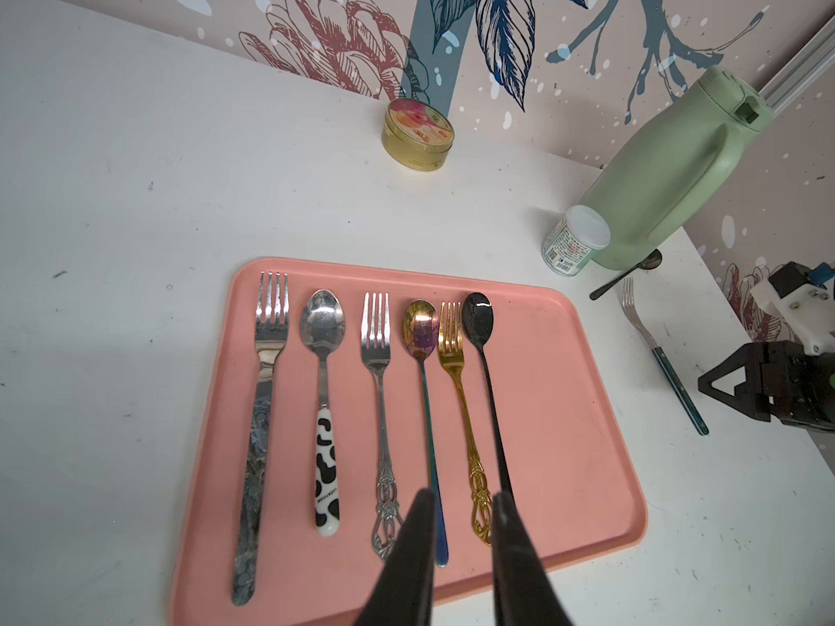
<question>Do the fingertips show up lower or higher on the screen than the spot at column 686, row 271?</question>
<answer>lower</answer>
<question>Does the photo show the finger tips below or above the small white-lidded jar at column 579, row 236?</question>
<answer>below</answer>
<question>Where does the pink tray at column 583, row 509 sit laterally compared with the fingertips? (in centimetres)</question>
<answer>11.0 centimetres to the right</answer>
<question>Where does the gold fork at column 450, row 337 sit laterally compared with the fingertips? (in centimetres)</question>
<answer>1.7 centimetres to the left</answer>
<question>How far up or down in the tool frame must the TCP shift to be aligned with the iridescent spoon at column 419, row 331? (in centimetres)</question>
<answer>8.5 centimetres down</answer>
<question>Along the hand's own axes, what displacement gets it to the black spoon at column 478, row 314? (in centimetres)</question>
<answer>1.3 centimetres to the right, 8.9 centimetres down, 26.9 centimetres forward</answer>
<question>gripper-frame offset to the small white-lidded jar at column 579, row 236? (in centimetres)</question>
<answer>14.6 centimetres to the right, 4.2 centimetres down, 38.1 centimetres forward</answer>
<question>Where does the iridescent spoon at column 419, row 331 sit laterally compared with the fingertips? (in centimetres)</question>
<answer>4.6 centimetres to the left</answer>
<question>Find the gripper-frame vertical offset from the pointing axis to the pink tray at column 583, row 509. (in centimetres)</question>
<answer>22.3 centimetres down</answer>
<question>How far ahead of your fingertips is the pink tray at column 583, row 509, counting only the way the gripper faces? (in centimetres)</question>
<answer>15.2 centimetres</answer>
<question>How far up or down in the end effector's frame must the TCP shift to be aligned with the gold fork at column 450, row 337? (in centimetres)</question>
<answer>10.6 centimetres down</answer>
